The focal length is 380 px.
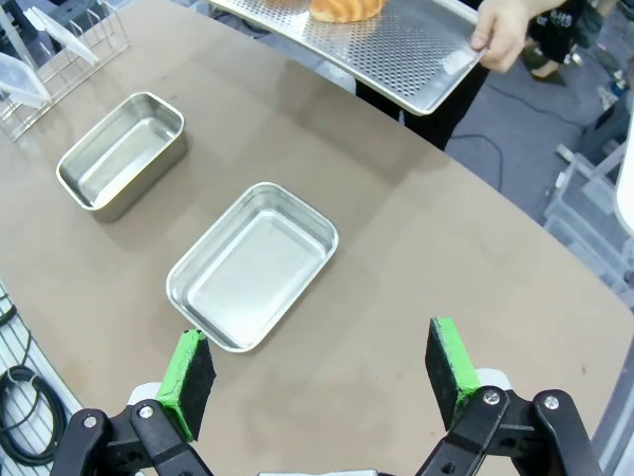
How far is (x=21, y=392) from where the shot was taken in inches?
19.42

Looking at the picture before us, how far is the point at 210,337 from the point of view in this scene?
1.274ft

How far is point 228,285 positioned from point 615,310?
57.3 centimetres

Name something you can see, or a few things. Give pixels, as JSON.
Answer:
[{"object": "perforated tray", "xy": [417, 51]}, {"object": "wire rack", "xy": [67, 81]}]

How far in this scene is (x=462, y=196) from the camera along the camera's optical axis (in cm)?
52.0

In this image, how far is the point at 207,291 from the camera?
453 mm

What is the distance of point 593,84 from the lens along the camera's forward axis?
204.6 cm

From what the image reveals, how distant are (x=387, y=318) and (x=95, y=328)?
0.368 meters

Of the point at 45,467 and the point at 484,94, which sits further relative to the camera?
the point at 484,94

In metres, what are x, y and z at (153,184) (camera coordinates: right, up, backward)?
(-0.230, 0.076, -0.507)

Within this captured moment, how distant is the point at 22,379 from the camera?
0.493 metres

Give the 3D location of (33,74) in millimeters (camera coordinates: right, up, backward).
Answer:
(-551, 321, -553)

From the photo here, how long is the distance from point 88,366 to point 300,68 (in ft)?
1.818

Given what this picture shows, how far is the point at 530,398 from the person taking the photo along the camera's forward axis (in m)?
0.413

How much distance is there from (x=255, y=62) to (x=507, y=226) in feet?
1.588

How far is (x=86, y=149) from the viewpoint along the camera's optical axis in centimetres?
48.6

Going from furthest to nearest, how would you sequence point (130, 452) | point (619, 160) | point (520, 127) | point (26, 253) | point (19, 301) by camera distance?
1. point (520, 127)
2. point (619, 160)
3. point (26, 253)
4. point (19, 301)
5. point (130, 452)

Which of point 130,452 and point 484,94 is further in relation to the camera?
point 484,94
